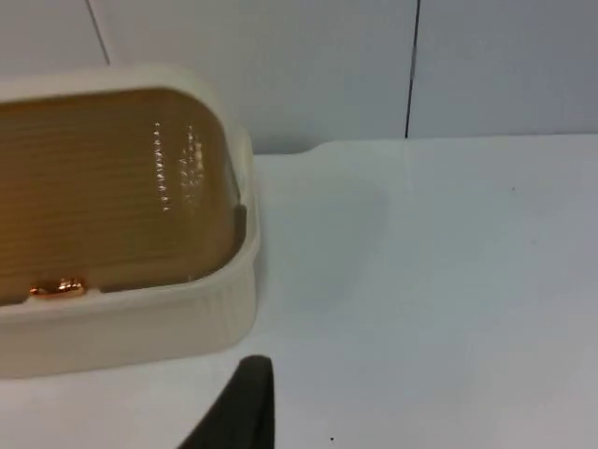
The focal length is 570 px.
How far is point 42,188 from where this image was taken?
0.47m

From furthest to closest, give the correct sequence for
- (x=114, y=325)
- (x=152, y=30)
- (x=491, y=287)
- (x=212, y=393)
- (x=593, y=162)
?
(x=593, y=162) → (x=152, y=30) → (x=491, y=287) → (x=212, y=393) → (x=114, y=325)

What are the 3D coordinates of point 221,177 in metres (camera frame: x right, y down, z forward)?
(-0.069, -0.058, 0.518)

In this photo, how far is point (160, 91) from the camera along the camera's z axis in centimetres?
47.9

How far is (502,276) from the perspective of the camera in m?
0.65

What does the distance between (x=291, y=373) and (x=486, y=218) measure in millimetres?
319

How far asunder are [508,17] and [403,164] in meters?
0.22

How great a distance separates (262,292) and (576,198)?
41.5 cm

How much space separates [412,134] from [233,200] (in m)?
0.39

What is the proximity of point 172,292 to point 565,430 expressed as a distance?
1.233ft

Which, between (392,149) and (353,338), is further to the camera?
(392,149)

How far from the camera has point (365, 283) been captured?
0.65m

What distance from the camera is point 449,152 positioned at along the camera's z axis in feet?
2.64

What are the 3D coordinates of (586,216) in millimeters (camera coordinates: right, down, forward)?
(353, -30, 704)

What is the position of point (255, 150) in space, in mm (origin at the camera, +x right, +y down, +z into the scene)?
(-64, -137, 859)

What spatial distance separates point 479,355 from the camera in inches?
22.84

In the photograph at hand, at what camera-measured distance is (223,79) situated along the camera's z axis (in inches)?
30.14

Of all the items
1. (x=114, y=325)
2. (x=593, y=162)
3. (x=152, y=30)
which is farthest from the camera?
(x=593, y=162)

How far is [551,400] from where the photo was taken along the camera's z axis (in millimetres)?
543

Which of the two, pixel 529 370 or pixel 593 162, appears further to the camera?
pixel 593 162

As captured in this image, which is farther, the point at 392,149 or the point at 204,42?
the point at 392,149

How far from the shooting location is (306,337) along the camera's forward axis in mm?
608

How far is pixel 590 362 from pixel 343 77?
1.472 feet
